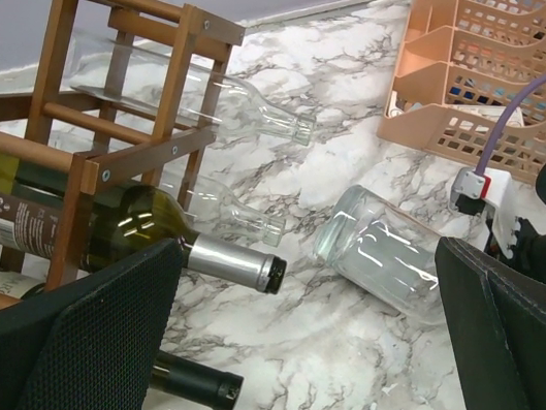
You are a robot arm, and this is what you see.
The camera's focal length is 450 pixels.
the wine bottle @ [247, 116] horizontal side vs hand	Left.
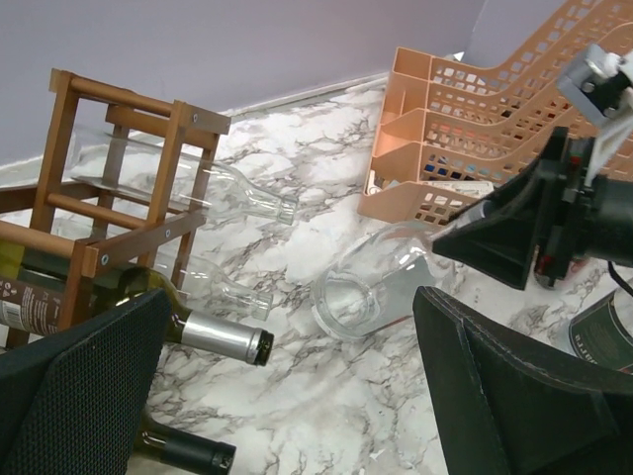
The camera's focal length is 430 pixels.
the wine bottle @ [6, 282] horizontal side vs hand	Left.
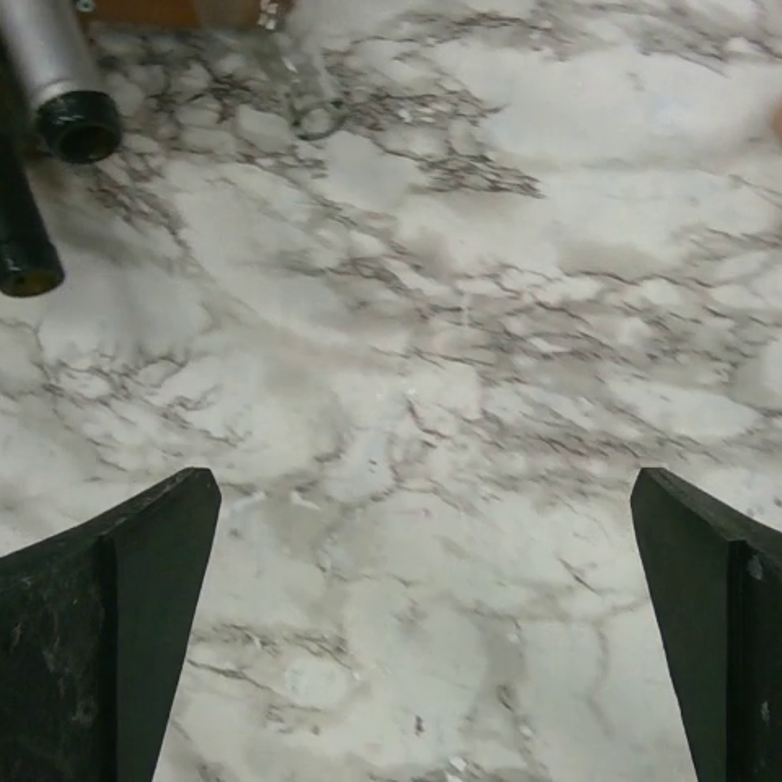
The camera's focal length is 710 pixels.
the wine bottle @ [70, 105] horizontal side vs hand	Left.
